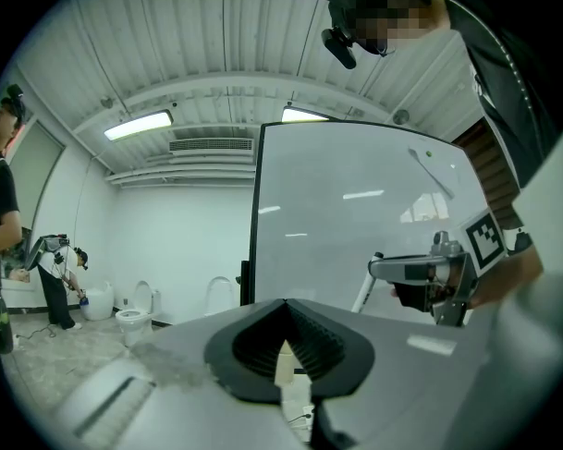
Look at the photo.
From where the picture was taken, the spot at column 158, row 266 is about 5.6 feet away.
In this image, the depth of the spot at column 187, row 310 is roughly 5.3 feet.
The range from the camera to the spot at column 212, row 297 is 5.2 feet.
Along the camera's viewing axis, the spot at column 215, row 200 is 7.0 feet out.
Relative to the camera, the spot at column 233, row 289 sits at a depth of 5.7 feet.
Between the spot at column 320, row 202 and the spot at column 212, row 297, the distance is 6.1 feet.
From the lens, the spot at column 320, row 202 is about 1.3 feet away.
